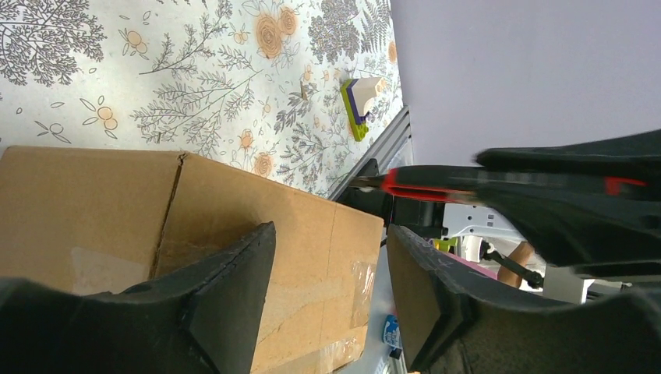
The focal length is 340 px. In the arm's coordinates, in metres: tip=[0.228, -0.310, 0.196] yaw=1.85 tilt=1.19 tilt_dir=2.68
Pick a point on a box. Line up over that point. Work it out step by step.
Box: at (118, 214)
Spot straight below the gripper: (281, 226)
Error right in the picture ≈ -0.060 m
Error up in the picture ≈ 0.013 m
Picture right, in the arm's axes = (cos(yaw), sin(yaw)) = (cos(1.85), sin(1.85)) = (-0.276, 0.961)
Picture up, in the arm's axes = (-sin(yaw), cos(yaw)) = (-0.961, -0.276)
Move = error right * picture right + error up * picture up = -0.060 * (-0.276, 0.961) + 0.013 * (-0.961, -0.276) = (0.004, -0.061) m
Goal = tip + move = (0.228, -0.310) + (0.004, -0.061) = (0.232, -0.371) m
Distance to move = sqrt(0.004^2 + (-0.061)^2) = 0.061 m
Lined up already (within 0.02 m)? 0.061 >= 0.02, so no
